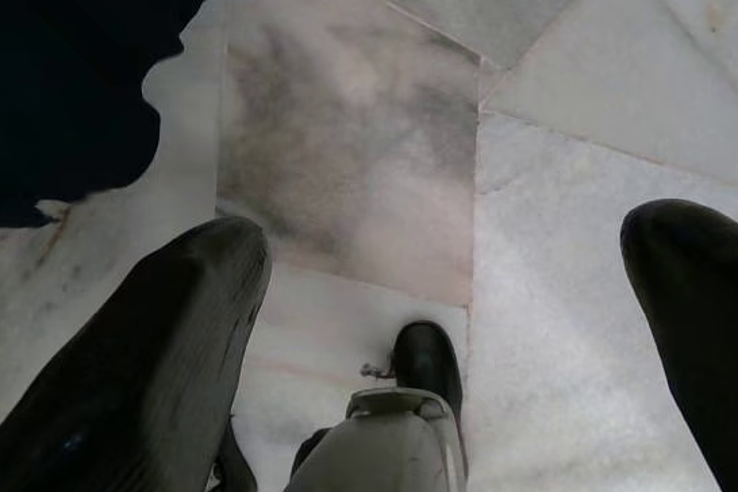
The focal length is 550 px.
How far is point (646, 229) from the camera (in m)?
0.093
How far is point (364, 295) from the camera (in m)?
0.639
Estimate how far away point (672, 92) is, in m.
0.626
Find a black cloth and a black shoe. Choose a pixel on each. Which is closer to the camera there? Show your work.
Black cloth: at (730, 304), depth ~ 7.2 cm
Black shoe: at (423, 356), depth ~ 59.2 cm
Comparison: 7.2 < 59.2
Answer: black cloth
